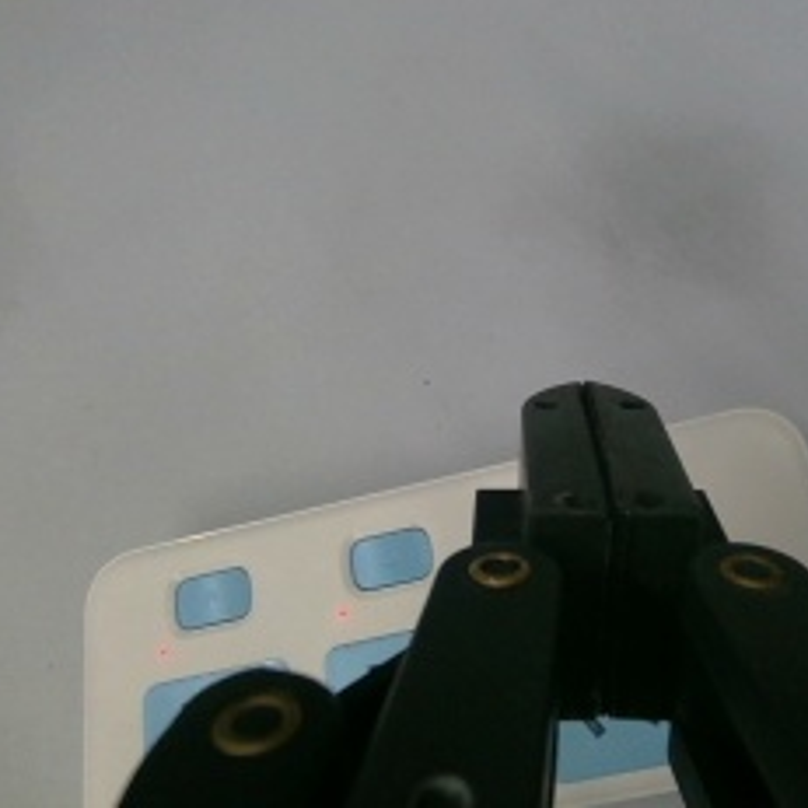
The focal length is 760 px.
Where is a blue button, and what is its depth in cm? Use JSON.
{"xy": [211, 596], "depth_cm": 17.0}
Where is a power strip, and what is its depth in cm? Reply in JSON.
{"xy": [288, 589], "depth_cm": 16.7}
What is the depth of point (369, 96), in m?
0.247
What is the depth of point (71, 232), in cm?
25.1
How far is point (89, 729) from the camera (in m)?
0.165
